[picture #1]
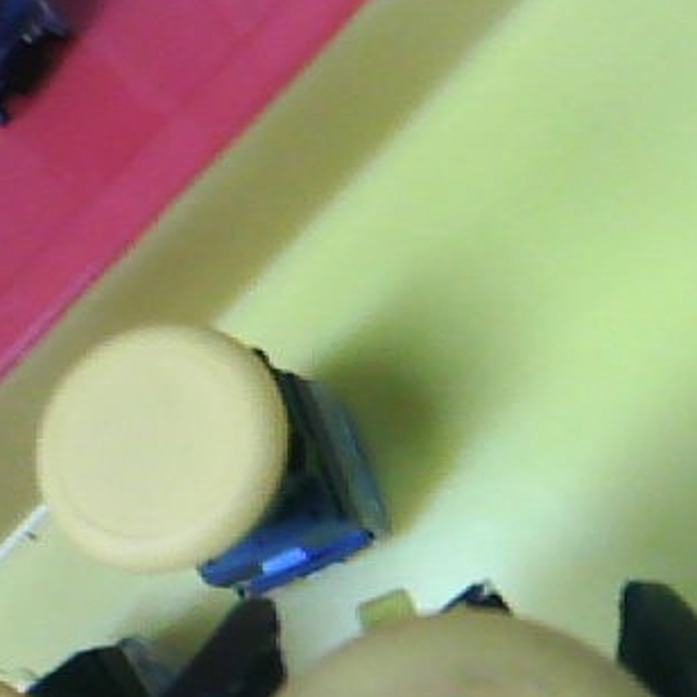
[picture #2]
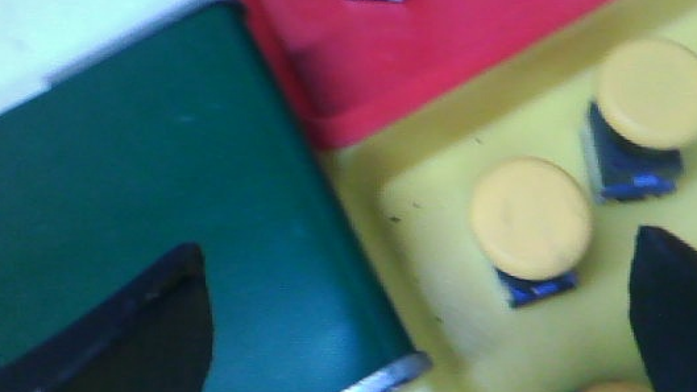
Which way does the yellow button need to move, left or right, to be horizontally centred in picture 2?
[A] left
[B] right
[A]

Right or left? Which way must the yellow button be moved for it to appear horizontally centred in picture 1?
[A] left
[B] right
[B]

